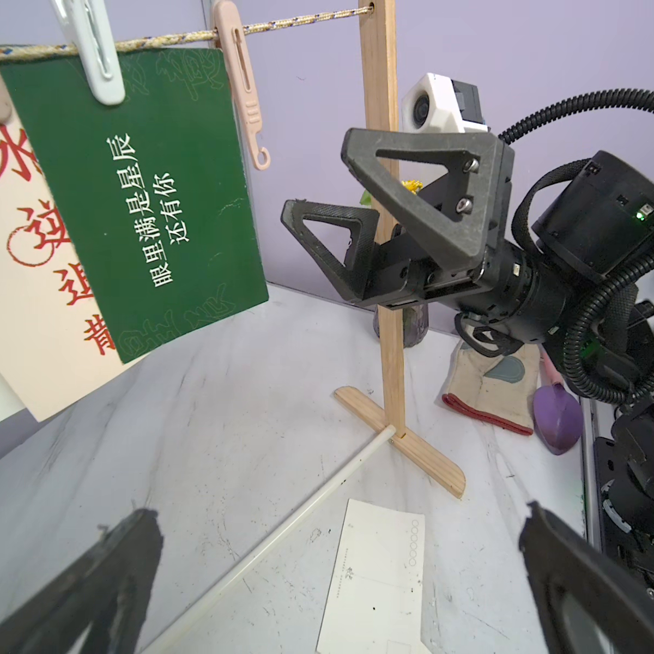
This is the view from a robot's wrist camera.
Q: gripper has to go right for the white rod located at x=284, y=532? Answer yes or no.
A: No.
Q: For the gripper to line up with the white rod located at x=284, y=532, what vertical move in the gripper's frame is needed? I need it in centimetres. A rough figure will do.
A: 30 centimetres down.
Q: Going 47 centimetres along the direction the fingers point: short of the white rod located at x=284, y=532 still? Answer yes or no.
A: No.
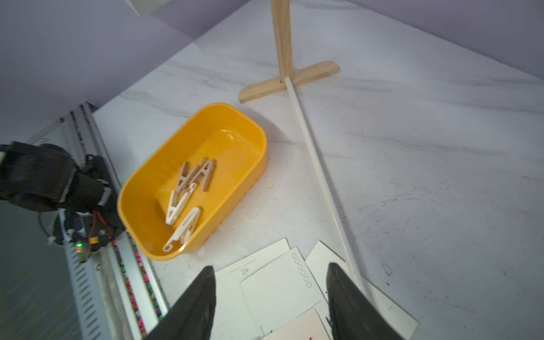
Q: gripper has to go right for the white rod? Answer yes or no.
A: Yes.
Q: Going 20 centimetres along the direction the fingers point: short of the yellow tray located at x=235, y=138 still? Answer yes or no.
A: Yes.
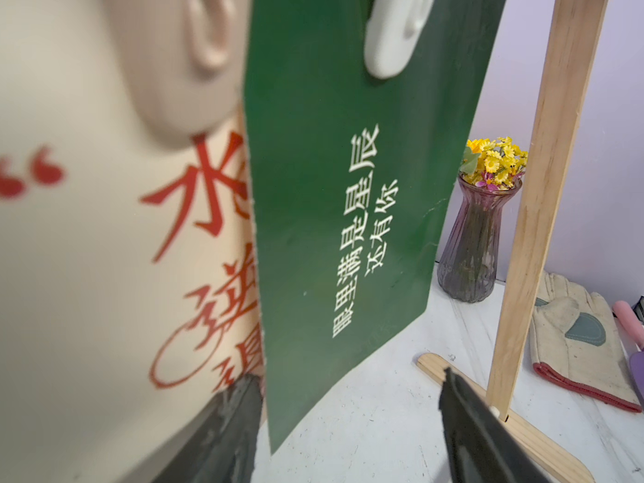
Q: Going 1 centimetre along the direction the fingers point: short of the white peg still? Answer yes or no.
A: Yes.
